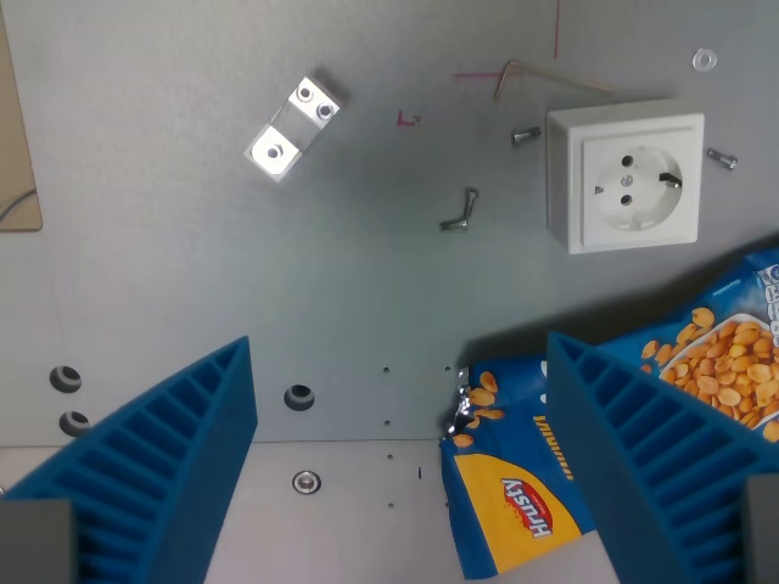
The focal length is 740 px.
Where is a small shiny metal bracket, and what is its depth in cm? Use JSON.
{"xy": [292, 129], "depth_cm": 37.7}
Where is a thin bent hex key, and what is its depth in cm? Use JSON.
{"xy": [588, 83], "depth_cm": 39.0}
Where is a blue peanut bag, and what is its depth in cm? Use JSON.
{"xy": [542, 486], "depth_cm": 44.1}
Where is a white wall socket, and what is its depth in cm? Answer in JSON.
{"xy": [627, 179], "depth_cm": 36.7}
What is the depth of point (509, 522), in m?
0.436
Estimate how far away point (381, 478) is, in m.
0.492
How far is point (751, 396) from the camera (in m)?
0.417
